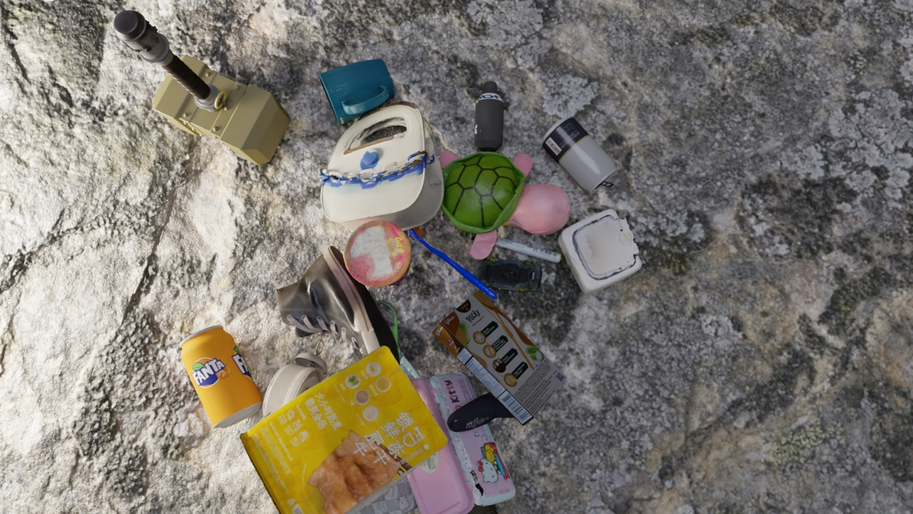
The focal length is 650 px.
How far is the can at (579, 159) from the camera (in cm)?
101.2
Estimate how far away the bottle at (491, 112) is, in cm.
104.1
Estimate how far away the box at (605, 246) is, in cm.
98.5
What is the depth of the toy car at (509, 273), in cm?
100.8
